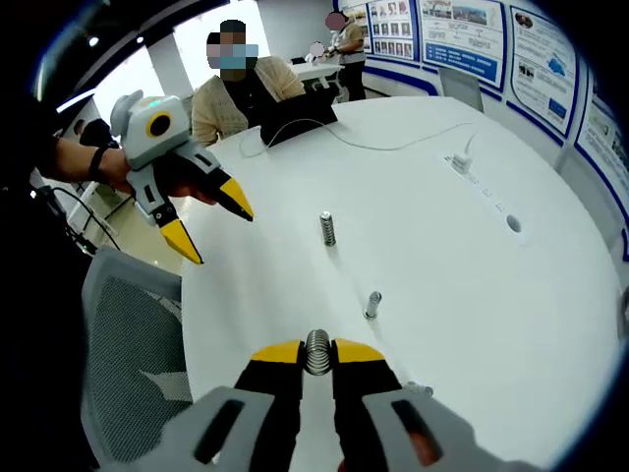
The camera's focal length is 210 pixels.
**Question:** Check: the surface at (335, 78) nearer than 100 inches to camera? Yes or no?
**Answer:** Yes.

**Question:** Compare the depth of the surface at (385, 152) and the surface at (415, 240); which is closer to the camera?
**Answer:** The surface at (415, 240).

**Question:** How far is the surface at (335, 139) from me, looking through this camera?
**Answer:** Approximately 18.6 inches.

**Question:** What's the camera depth reading for the surface at (160, 263)?
**Answer:** Approximately 55.6 inches.

**Question:** Can you tell if the surface at (254, 196) is more than 29 inches away from the camera? Yes or no?
**Answer:** No.

**Question:** Find the depth of the surface at (443, 111).
**Answer:** Approximately 22.1 inches.

